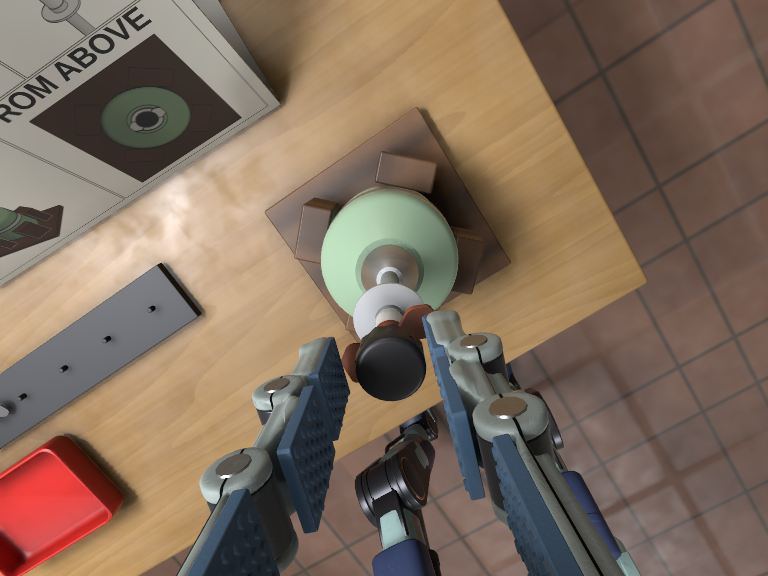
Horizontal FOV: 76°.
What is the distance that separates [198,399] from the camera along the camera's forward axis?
0.497m

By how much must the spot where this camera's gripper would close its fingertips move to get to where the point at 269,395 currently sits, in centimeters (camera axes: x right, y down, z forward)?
(-3.4, 0.1, -2.2)

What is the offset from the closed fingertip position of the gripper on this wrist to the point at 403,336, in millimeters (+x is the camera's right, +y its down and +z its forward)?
(7, -14, 7)

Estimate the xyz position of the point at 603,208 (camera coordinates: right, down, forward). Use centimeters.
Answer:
(19.6, -7.1, 44.4)

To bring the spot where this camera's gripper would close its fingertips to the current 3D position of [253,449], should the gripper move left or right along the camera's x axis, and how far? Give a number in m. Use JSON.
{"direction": "left", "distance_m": 0.031}

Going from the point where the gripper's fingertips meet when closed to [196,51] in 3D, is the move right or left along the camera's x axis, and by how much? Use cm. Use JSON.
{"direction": "left", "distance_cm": 12.8}

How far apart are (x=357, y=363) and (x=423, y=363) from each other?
0.076ft

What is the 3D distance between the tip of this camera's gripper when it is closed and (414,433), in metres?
1.042

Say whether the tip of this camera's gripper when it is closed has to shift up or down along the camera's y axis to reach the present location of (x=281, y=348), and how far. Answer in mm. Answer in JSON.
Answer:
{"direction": "down", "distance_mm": 28}

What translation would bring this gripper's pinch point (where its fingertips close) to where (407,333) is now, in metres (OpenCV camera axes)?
(0.008, -0.014, 0.011)

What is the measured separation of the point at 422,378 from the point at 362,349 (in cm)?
2.4

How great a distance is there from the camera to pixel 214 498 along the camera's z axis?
10.6 cm

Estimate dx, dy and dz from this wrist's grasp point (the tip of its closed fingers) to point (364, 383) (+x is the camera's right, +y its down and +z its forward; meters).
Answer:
(-0.007, 0.003, 0.008)

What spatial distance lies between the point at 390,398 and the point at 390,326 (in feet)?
0.084

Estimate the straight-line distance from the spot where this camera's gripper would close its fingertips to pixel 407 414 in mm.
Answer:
347

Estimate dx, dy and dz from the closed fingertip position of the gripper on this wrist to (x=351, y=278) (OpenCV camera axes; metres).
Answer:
(-0.021, -0.037, 0.154)

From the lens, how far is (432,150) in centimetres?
42.0

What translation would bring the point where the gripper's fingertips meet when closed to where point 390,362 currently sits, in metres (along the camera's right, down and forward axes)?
(0.002, -0.005, 0.006)

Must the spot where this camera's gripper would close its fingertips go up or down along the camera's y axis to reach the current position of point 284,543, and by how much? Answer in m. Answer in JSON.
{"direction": "down", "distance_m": 0.028}

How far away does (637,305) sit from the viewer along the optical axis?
1260mm
